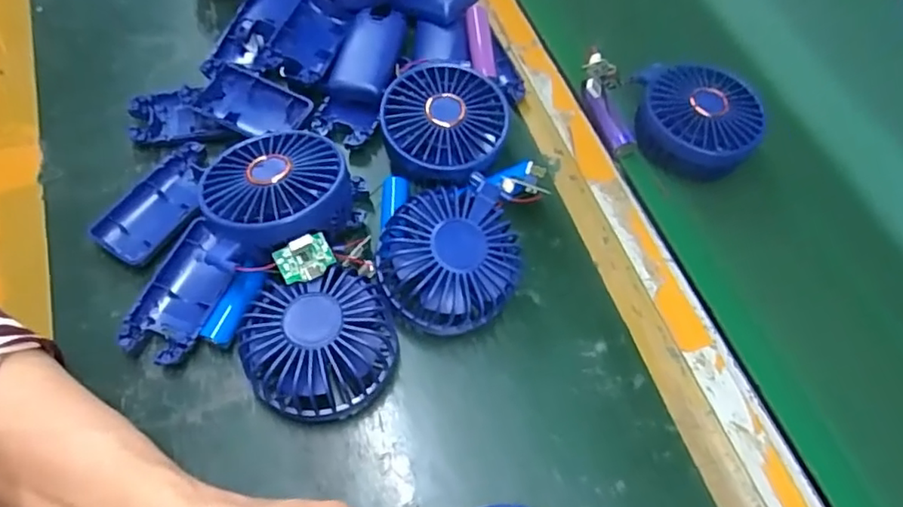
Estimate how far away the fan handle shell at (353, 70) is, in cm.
45.6
